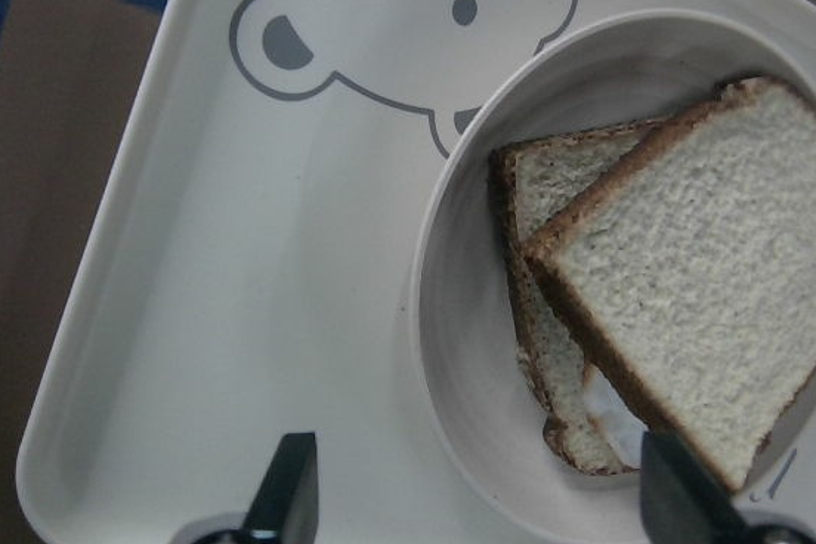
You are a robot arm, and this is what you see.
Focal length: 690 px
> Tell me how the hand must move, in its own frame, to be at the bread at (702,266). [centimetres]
Right by 8.1 centimetres; up by 3.2 centimetres; forward by 7.6 centimetres
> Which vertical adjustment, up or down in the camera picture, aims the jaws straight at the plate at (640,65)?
Up
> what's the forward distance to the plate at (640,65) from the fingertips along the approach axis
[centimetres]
About 10.2 centimetres
